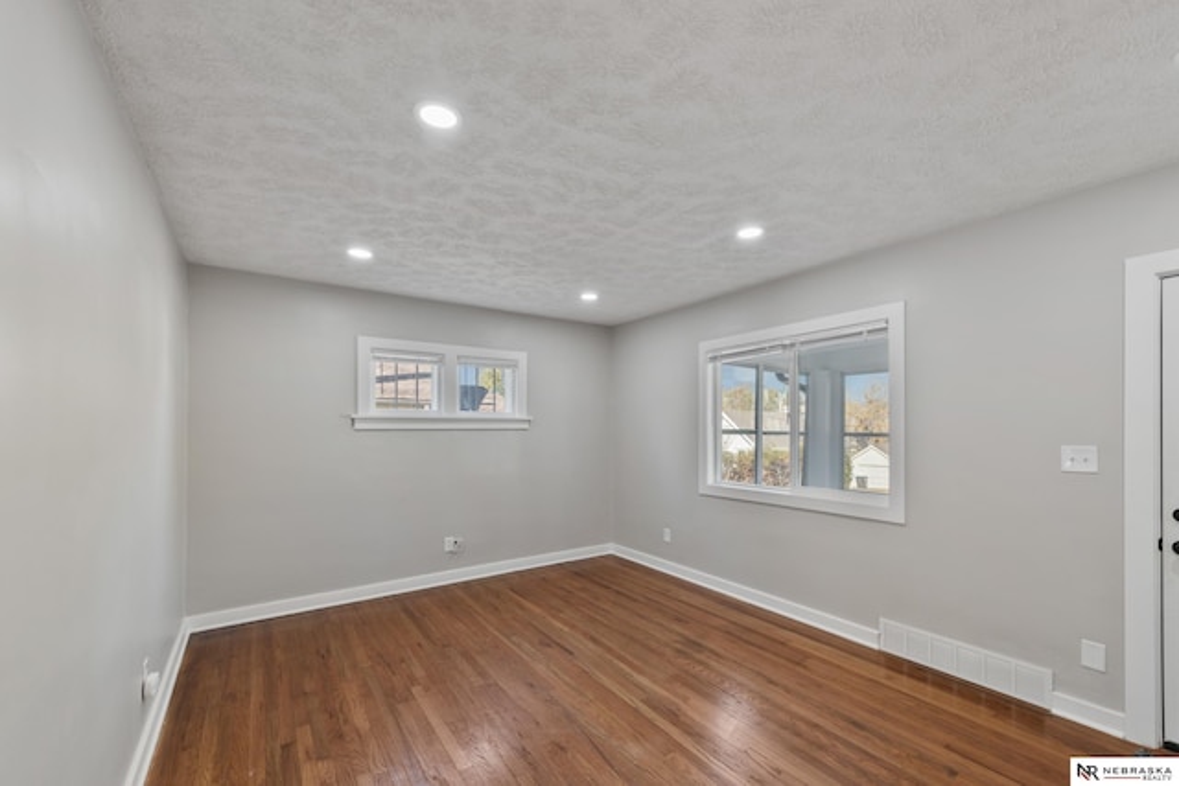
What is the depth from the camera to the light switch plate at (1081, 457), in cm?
243.9
